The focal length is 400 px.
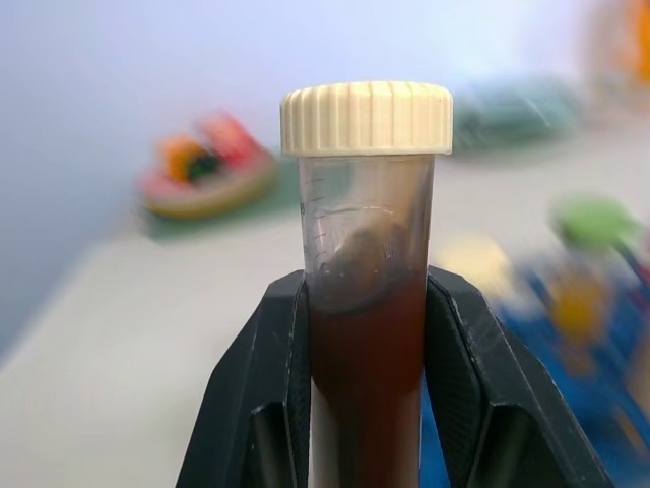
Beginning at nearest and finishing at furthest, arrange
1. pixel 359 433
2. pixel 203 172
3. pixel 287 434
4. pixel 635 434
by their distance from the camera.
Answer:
pixel 287 434 → pixel 359 433 → pixel 635 434 → pixel 203 172

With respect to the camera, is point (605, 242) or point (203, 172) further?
point (203, 172)

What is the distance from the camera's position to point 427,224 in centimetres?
7.9

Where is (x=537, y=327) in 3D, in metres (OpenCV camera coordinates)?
(0.129, 0.050, 0.240)

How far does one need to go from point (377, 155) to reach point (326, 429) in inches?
2.28

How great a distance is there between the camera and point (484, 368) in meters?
0.06

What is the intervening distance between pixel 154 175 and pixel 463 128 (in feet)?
1.50

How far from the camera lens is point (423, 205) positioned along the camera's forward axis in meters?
0.08

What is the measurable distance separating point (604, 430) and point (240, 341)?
201mm

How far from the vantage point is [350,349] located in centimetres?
7.8

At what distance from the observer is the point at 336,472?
0.09 m

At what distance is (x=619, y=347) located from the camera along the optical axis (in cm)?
21.9

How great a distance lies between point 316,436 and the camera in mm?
88

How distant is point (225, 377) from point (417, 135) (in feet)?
0.17

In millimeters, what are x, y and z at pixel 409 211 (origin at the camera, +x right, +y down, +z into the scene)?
(16, -6, 74)

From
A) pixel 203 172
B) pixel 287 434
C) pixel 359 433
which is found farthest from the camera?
pixel 203 172

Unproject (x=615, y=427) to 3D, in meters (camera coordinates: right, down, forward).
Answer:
(0.138, 0.086, 0.187)

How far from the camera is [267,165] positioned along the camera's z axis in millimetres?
576

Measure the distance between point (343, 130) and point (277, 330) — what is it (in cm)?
3.6

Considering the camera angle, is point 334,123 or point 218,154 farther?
point 218,154

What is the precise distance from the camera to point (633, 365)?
20.9cm

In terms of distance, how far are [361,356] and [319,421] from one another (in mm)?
20

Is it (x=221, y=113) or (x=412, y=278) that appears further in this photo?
(x=221, y=113)
